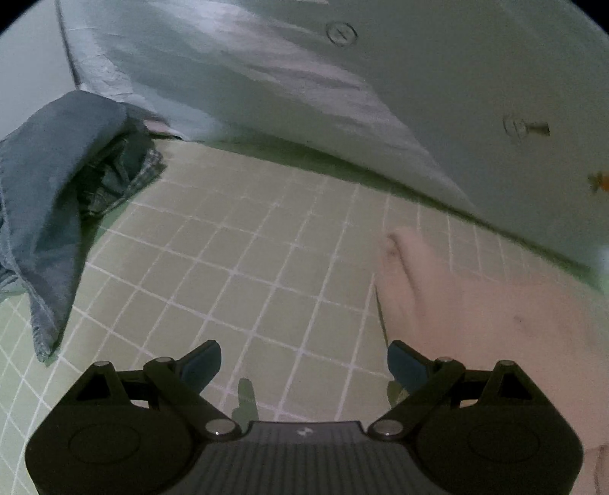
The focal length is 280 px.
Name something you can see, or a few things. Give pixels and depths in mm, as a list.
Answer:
- pink garment (475, 323): 215 mm

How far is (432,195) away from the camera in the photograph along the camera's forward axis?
30.3 centimetres

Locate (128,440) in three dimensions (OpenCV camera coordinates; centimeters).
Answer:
(-3.9, 3.7, 4.7)

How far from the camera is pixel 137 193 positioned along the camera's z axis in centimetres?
29.2

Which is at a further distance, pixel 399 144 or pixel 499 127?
pixel 399 144

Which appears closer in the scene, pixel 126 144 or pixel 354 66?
pixel 354 66

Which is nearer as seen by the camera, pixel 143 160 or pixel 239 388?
pixel 239 388

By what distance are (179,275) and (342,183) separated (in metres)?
0.205

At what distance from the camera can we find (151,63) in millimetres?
264

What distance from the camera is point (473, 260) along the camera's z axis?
26.5 centimetres

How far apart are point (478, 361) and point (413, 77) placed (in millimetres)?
255

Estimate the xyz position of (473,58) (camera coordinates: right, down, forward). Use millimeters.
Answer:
(146, -186, 158)

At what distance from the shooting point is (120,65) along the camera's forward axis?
27.9 centimetres

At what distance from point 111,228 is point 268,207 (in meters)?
0.178

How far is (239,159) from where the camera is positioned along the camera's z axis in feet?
1.103

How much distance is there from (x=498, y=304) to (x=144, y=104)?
54.0 cm

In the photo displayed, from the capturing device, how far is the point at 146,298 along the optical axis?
8.44 inches

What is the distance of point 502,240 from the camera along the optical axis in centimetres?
29.0
